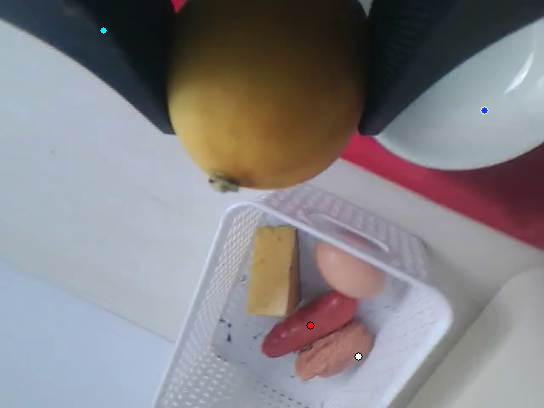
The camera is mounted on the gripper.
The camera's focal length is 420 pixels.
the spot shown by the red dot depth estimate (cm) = 33.2
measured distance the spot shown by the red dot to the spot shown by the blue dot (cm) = 19.5
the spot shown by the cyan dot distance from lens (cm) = 7.0
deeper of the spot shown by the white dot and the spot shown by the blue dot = spot shown by the white dot
